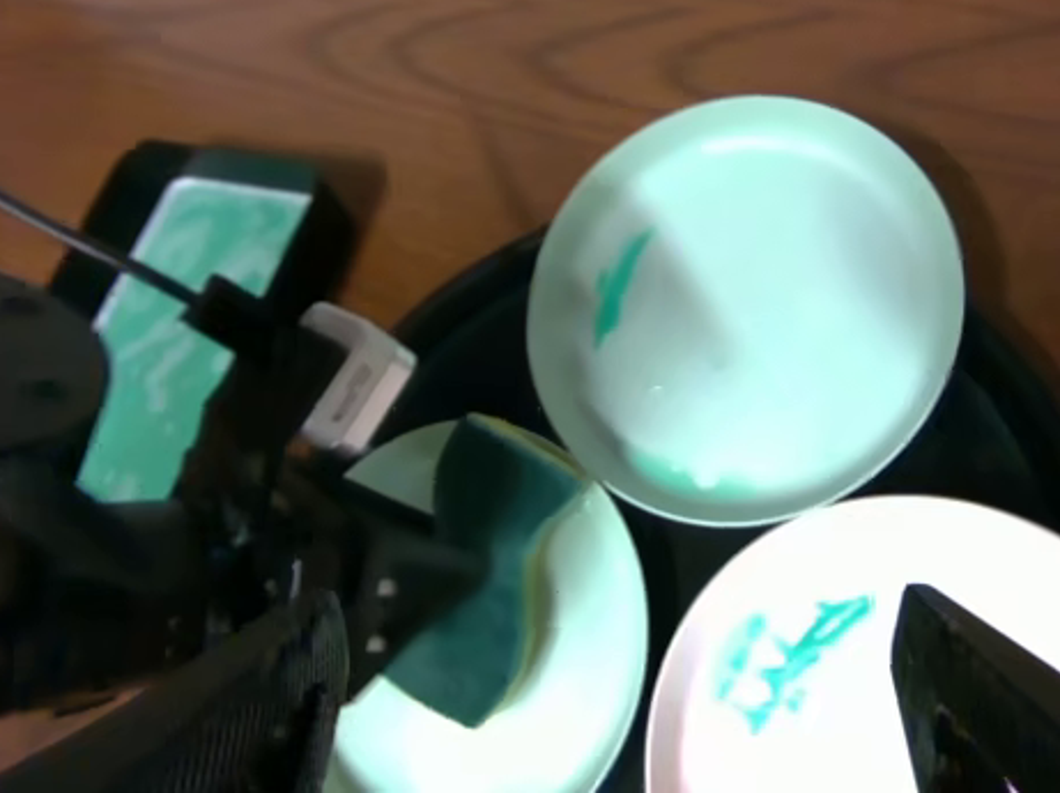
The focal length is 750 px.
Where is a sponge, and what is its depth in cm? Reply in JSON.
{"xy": [509, 486], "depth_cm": 31.4}
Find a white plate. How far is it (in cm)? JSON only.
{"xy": [877, 543], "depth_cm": 27.3}
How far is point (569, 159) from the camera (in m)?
0.414
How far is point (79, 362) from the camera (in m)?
0.169
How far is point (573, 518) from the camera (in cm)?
32.3
